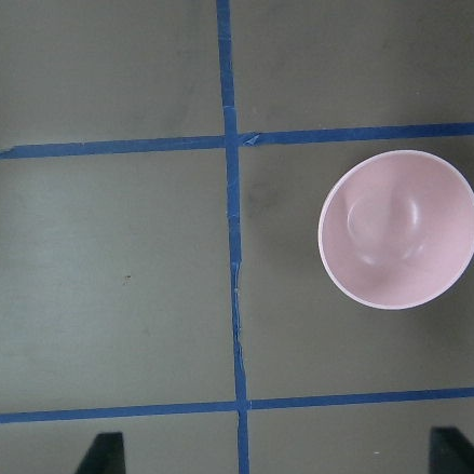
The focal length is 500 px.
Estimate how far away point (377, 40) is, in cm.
38.4
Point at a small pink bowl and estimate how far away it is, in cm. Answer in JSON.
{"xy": [398, 226], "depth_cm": 41.9}
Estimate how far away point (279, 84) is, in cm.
39.1
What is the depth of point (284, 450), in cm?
47.1
